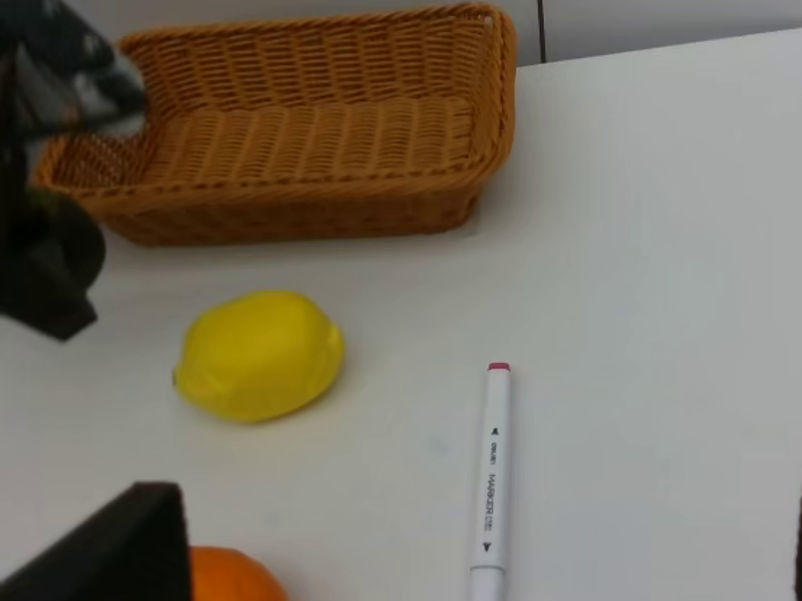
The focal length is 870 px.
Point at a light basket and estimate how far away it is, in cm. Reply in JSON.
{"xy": [292, 198], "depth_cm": 50.5}
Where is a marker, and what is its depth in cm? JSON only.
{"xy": [492, 488], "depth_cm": 41.5}
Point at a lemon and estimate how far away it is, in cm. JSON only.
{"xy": [263, 354], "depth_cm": 43.5}
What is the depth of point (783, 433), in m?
0.429
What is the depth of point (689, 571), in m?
0.388
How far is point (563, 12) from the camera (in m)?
0.679
